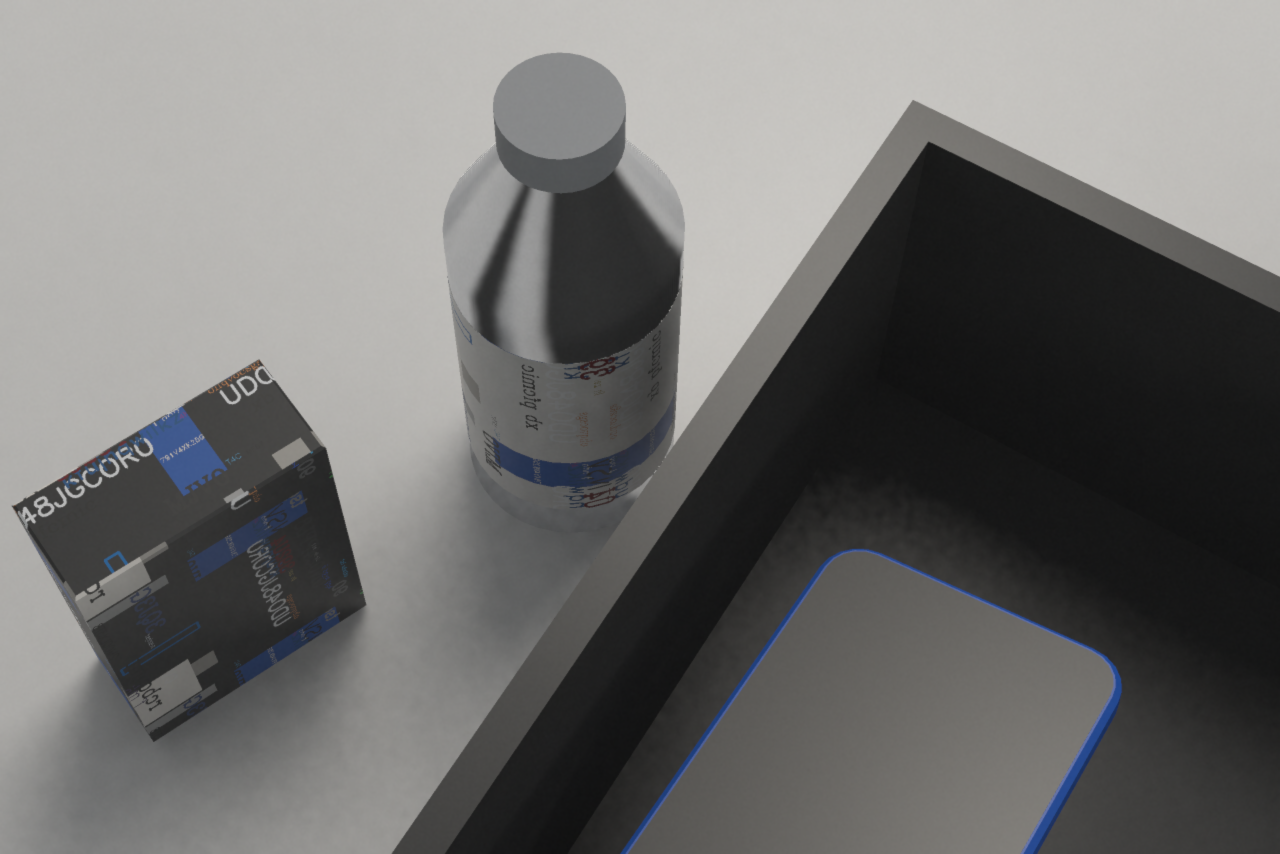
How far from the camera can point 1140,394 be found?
21.69 inches

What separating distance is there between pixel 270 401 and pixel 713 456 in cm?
11.3

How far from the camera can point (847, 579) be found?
50.0 cm

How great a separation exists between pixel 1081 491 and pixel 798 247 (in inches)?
4.56

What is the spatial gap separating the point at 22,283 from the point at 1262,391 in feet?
1.19

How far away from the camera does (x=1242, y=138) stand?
0.67m

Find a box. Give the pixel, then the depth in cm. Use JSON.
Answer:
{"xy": [200, 547], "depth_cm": 50.0}

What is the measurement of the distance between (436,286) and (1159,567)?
229 millimetres

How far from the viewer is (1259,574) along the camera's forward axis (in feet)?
1.93

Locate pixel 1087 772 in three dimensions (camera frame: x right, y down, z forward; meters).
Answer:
(0.120, 0.093, 0.561)

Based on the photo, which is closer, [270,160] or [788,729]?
[788,729]

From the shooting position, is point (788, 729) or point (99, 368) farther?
point (99, 368)

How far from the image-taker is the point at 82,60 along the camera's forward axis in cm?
67.6

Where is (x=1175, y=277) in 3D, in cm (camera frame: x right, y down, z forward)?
(12.9, -3.6, 50.5)

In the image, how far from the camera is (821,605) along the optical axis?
0.50 m

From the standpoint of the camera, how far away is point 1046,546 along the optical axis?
1.945 ft

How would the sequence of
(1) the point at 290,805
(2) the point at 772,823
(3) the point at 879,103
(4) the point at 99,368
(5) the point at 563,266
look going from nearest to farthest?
(2) the point at 772,823
(5) the point at 563,266
(1) the point at 290,805
(4) the point at 99,368
(3) the point at 879,103

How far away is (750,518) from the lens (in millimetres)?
549
